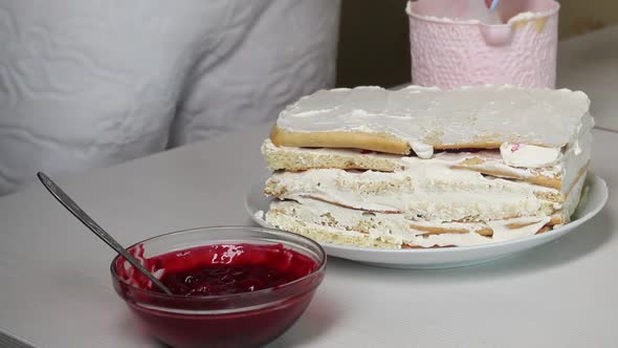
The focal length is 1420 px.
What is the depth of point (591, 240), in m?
1.108
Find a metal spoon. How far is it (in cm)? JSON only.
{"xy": [96, 227], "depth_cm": 97.6}
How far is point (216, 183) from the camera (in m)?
1.286
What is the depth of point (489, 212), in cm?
102.3
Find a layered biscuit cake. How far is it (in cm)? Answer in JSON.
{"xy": [428, 165], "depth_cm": 103.2}
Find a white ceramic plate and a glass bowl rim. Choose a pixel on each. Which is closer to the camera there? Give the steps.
White ceramic plate: at (449, 255), depth ≈ 101.1 cm
Glass bowl rim: at (223, 297), depth ≈ 89.2 cm
Comparison: 89.2 < 101.1
Closer: glass bowl rim
